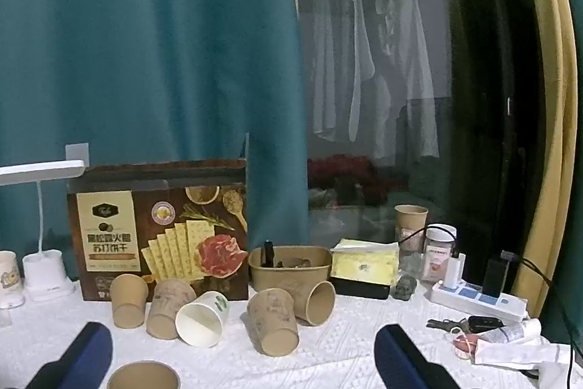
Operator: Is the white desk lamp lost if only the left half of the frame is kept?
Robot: no
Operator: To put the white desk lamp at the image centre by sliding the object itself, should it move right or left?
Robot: right
